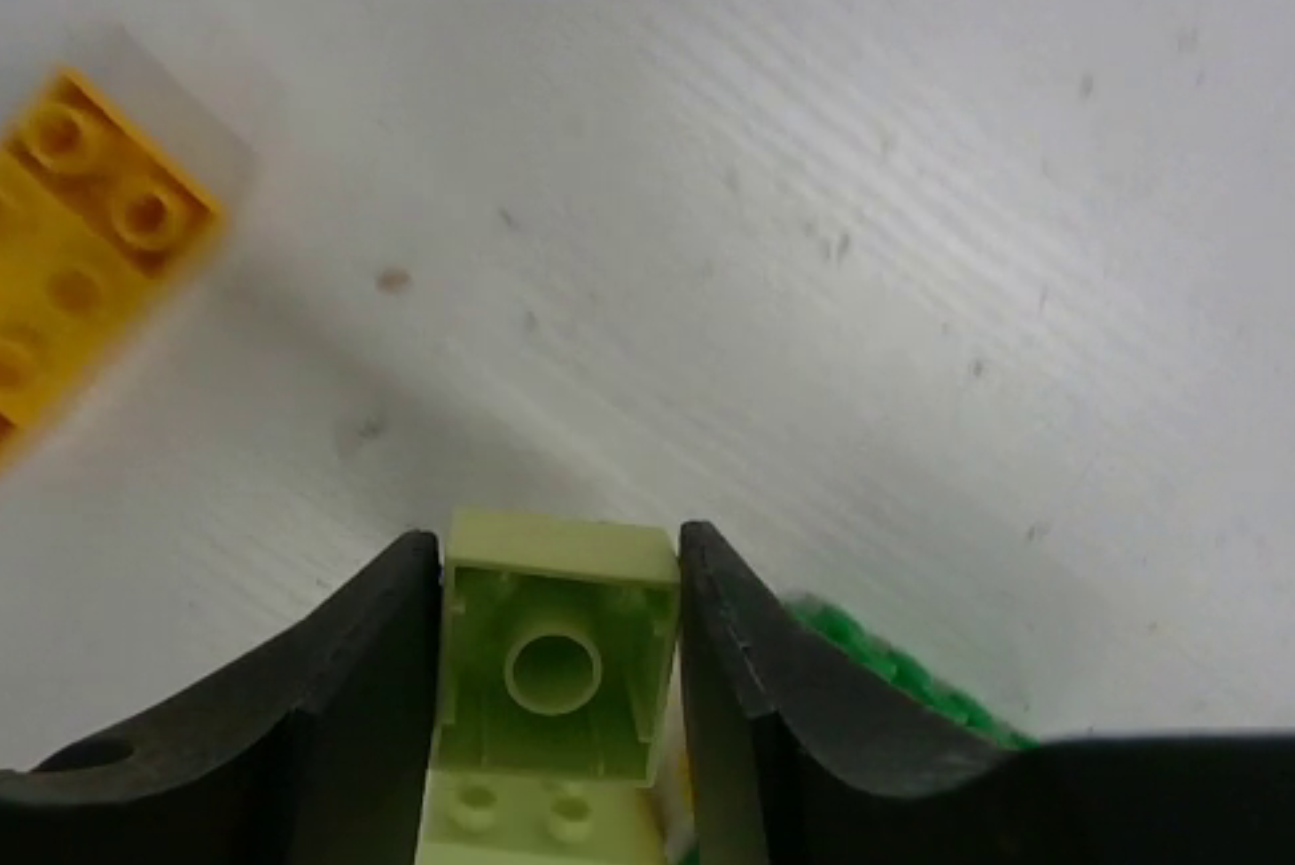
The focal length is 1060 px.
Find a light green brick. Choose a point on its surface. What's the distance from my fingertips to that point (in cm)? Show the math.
Where the fingertips would meet: pixel (561, 551), depth ≈ 14.9 cm
Light green brick: pixel (559, 608), depth ≈ 14.4 cm
Forward = object depth - fingertip depth = 14.4 - 14.9 = -0.5 cm
Right of the fingertips ≈ 0.0 cm
Down from the fingertips ≈ 0.7 cm
Distance = √(forward² + right² + down²) = √((-0.5)² + 0.0² + 0.7²) = 0.9 cm
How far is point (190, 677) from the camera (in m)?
0.192
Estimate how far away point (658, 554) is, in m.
0.147
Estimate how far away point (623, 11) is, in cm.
17.5
